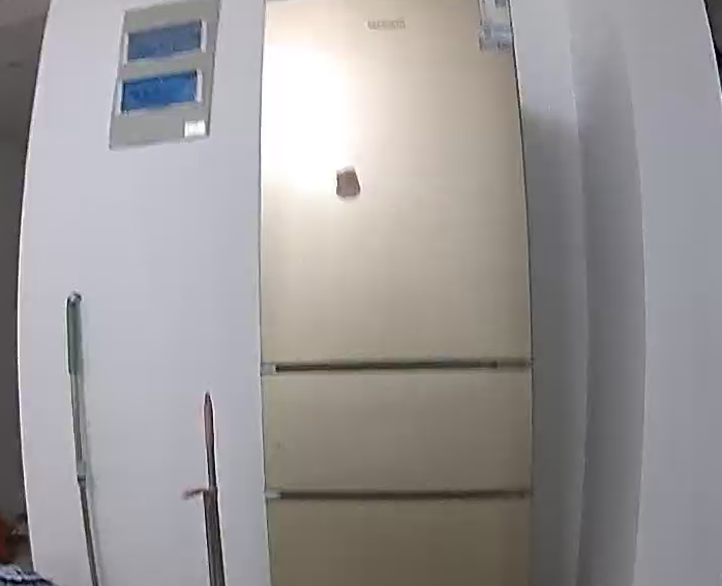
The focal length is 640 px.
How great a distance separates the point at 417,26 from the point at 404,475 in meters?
0.922

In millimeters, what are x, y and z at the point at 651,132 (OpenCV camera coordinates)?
(626, -382, 1279)

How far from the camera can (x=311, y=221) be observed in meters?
1.233

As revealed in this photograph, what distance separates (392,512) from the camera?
1.157 m

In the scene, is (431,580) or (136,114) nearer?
(431,580)

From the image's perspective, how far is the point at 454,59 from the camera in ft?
4.093

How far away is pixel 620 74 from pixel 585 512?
1.136 m

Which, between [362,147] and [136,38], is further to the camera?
[136,38]

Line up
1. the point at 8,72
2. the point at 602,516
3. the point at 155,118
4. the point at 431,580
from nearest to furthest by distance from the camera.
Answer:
the point at 431,580 < the point at 602,516 < the point at 155,118 < the point at 8,72

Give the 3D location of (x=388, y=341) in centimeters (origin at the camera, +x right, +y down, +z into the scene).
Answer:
(5.1, 9.1, 119.6)

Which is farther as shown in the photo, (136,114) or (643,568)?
(136,114)

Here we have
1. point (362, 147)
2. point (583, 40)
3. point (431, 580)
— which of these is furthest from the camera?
point (583, 40)

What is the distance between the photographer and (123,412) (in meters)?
1.744

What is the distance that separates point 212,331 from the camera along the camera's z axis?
1.745 meters

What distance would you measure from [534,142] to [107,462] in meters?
1.546

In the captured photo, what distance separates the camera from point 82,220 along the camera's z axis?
1.822 meters

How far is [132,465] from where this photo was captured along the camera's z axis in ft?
5.660

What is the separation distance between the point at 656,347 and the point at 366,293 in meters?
0.611

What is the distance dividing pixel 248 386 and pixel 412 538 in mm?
734

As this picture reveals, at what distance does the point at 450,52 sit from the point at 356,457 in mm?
843

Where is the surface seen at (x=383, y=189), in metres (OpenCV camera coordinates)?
(0.042, -0.203, 1.228)

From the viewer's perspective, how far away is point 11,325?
11.387ft

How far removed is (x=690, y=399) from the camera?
1205 millimetres
